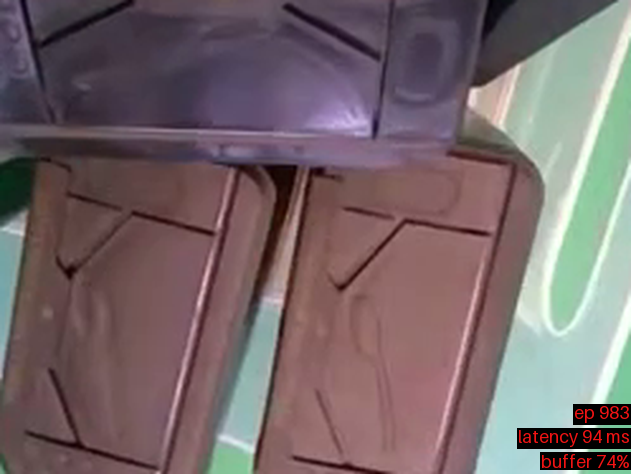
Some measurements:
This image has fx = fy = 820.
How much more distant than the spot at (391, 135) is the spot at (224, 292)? Approximately 0.023 m
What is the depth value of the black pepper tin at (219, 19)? Approximately 0.076 m
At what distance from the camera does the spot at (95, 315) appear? Approximately 0.110 m
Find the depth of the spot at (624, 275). Approximately 0.201 m
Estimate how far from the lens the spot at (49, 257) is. Approximately 0.108 m
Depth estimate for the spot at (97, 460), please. Approximately 0.115 m
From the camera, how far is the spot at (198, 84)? Approximately 0.081 m
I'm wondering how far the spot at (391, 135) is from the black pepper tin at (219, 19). Approximately 0.022 m
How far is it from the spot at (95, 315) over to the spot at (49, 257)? Approximately 0.010 m
